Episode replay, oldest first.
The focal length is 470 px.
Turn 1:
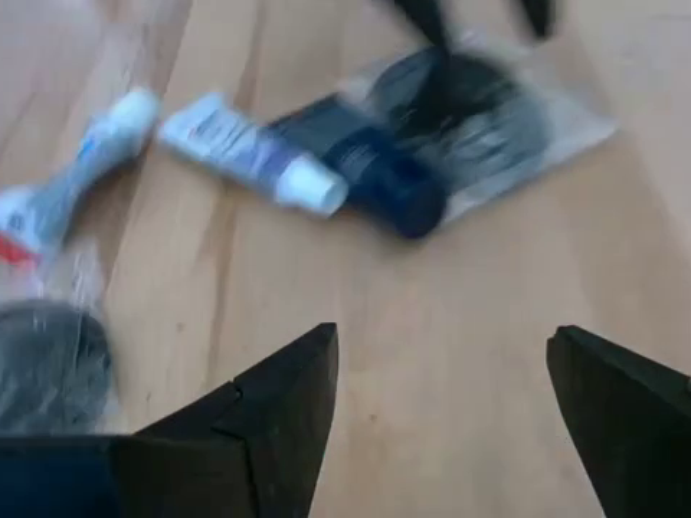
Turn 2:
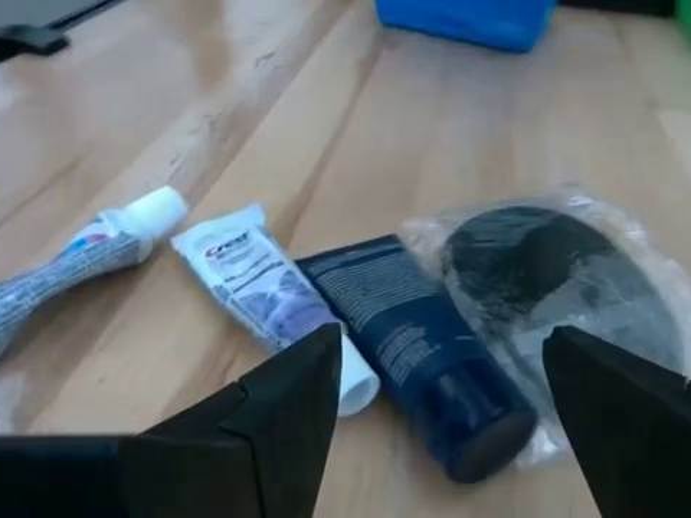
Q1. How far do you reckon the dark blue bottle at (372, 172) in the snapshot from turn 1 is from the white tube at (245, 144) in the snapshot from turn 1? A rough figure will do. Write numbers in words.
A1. Six centimetres.

